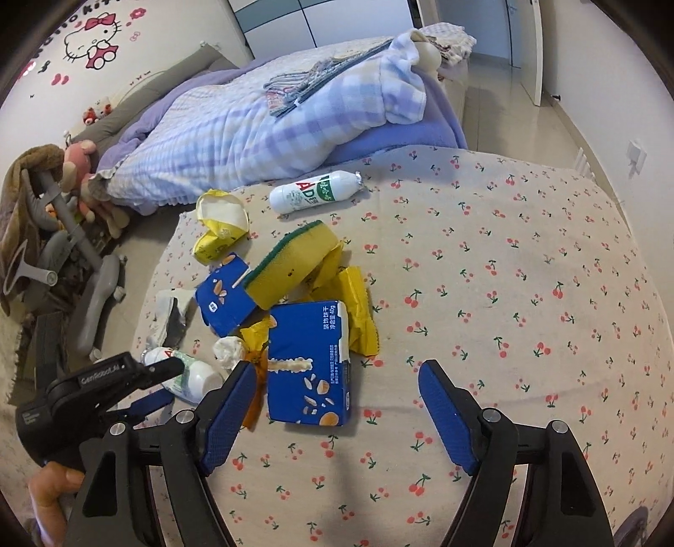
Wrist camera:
Relative to the camera, the surface at (433,218) sits at a depth of 25.8 cm.
The depth of the blue biscuit box at (310,364) is 17.7 cm.
In the real scene, the blue biscuit box at (310,364) and the surface at (336,444) are separated by 6.7 cm, point to point.
Between the surface at (199,97) and the surface at (195,418), the one closer to the camera is the surface at (195,418).
